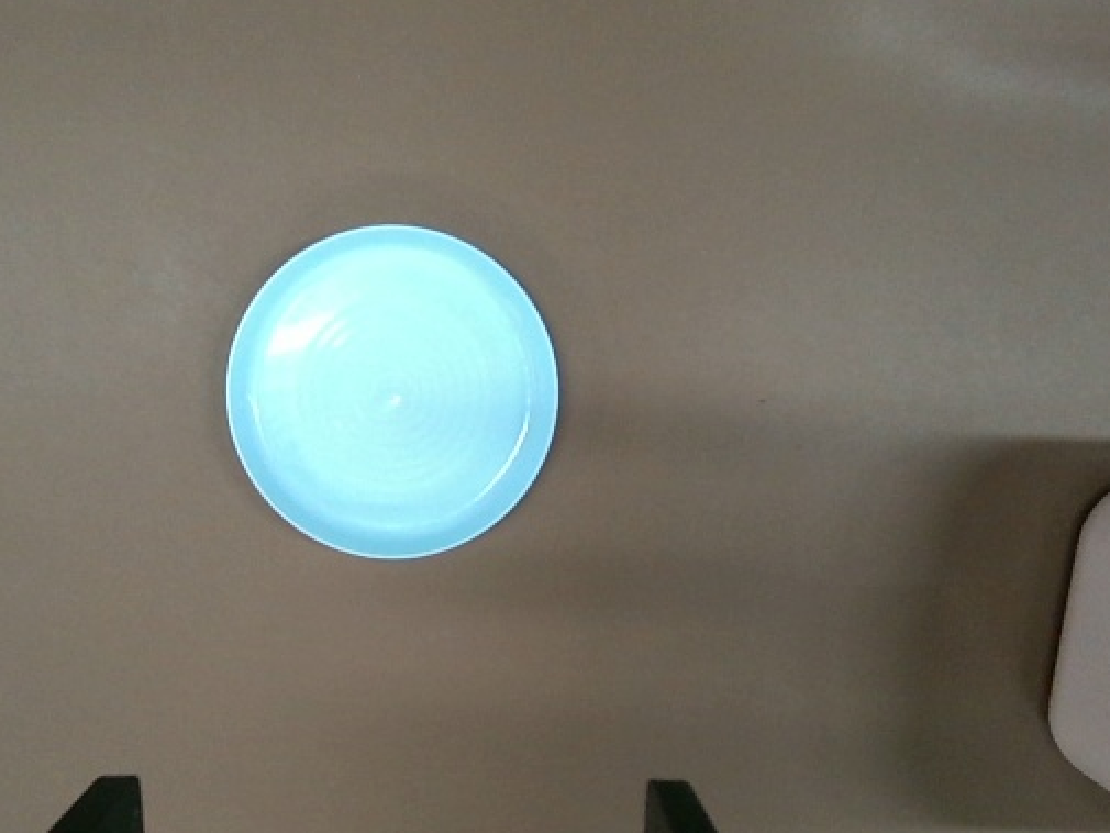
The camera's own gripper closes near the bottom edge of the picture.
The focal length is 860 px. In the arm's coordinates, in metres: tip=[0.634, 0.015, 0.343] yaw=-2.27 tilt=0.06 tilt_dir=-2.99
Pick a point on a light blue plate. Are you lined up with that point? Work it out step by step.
Light blue plate: pixel (392, 365)
Going straight down, the gripper lands at: (402, 538)
Error right in the picture ≈ -0.004 m
Error up in the picture ≈ 0.099 m
Picture right, in the arm's axes = (cos(yaw), sin(yaw)) = (cos(-2.27), sin(-2.27)) = (-0.644, -0.765)
Picture up, in the arm's axes = (-sin(yaw), cos(yaw)) = (0.765, -0.644)
Move = error right · picture right + error up · picture up = -0.004 · (-0.644, -0.765) + 0.099 · (0.765, -0.644) = (0.078, -0.061) m
Goal = tip + move = (0.634, 0.015) + (0.078, -0.061) = (0.712, -0.046) m
Distance to move = √(0.078² + (-0.061)²) = 0.099 m
Lined up (within 0.02 m)? 0.099 ≥ 0.02, so no
